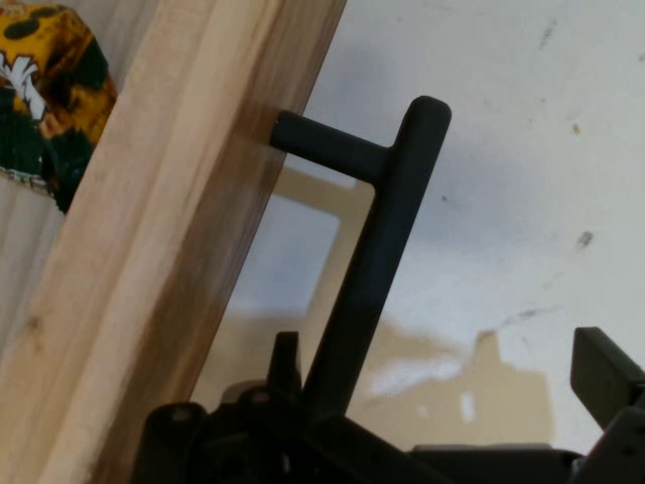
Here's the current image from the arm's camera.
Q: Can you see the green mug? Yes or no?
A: no
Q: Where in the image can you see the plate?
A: can't see any plate
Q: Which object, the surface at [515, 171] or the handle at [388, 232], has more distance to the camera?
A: the surface at [515, 171]
